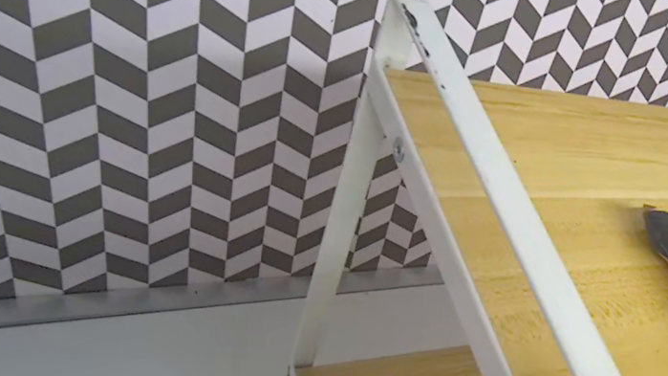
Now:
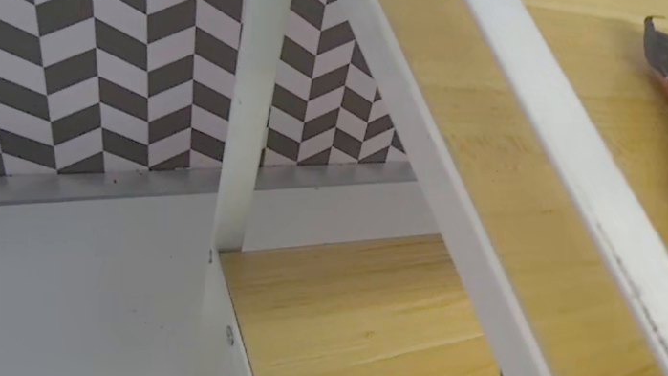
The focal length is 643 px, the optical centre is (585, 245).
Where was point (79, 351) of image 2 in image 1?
out of view
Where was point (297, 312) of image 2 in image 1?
out of view
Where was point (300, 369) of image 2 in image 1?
out of view
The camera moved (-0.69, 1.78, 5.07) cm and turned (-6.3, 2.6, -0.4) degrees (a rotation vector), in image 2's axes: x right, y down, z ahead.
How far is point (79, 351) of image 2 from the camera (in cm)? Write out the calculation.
In image 1: out of view, so can't triangulate
Depth ~ 36.1 cm
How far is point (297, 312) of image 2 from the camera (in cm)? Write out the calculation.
In image 1: out of view, so can't triangulate
Depth ~ 26.3 cm
